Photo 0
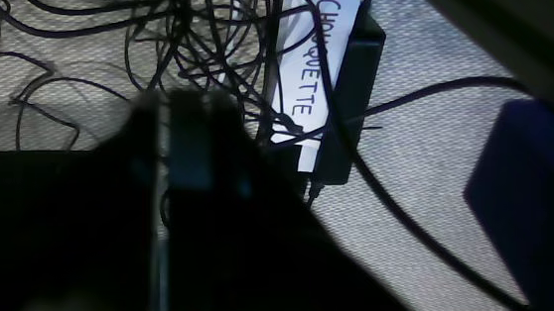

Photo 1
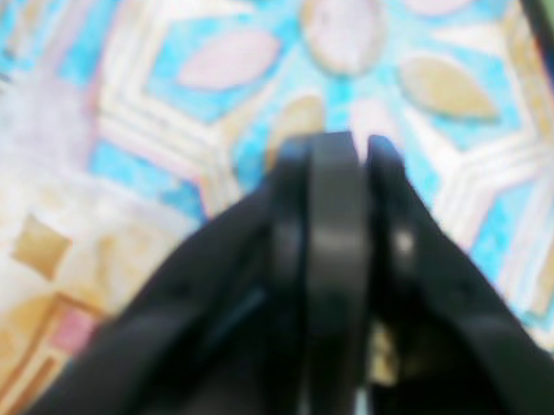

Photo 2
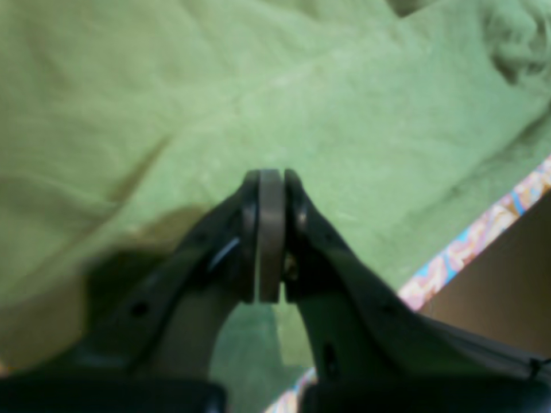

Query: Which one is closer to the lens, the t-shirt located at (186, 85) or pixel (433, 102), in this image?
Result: t-shirt located at (186, 85)
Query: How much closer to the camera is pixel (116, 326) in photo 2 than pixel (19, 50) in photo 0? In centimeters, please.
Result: 55.0
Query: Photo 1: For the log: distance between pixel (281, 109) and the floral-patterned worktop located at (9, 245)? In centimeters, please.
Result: 4.9
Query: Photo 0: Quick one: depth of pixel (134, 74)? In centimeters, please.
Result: 64.5
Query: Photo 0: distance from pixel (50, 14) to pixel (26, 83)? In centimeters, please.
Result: 9.6
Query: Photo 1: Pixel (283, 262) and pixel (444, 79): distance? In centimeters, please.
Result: 4.6
